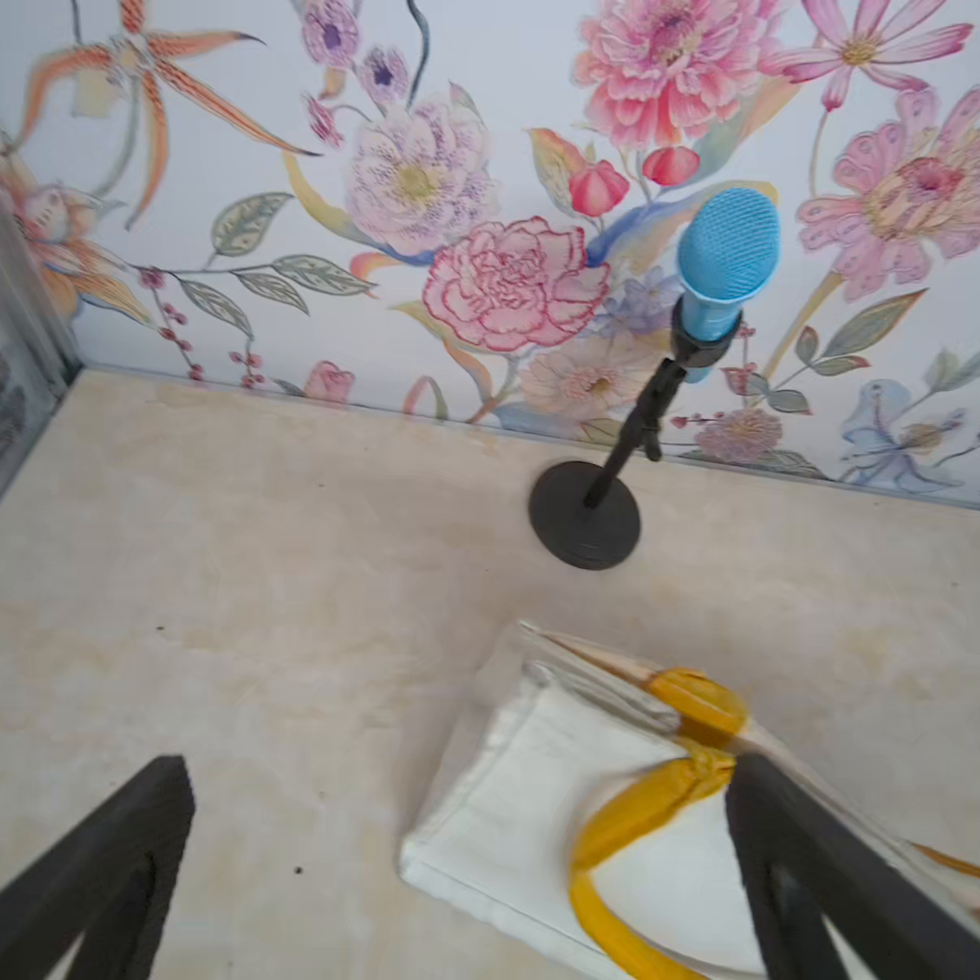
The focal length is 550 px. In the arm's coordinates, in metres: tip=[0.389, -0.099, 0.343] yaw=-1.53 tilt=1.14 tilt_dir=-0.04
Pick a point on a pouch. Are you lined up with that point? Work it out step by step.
Pouch: pixel (516, 807)
Where the gripper would land if lowered vertically: (378, 900)
Error right in the image ≈ 0.061 m
Error up in the image ≈ 0.031 m
Image right, in the arm's axes = (cos(yaw), sin(yaw)) = (cos(-1.53), sin(-1.53)) = (0.041, -0.999)
Image up, in the arm's axes = (-sin(yaw), cos(yaw)) = (0.999, 0.041)
Move = error right × image right + error up × image up = 0.061 × (0.041, -0.999) + 0.031 × (0.999, 0.041) = (0.033, -0.060) m
Target = tip + move = (0.389, -0.099) + (0.033, -0.060) = (0.422, -0.159) m
Length of the move = √(0.033² + (-0.060)²) = 0.068 m
Lined up (within 0.02 m)? 0.068 ≥ 0.02, so no
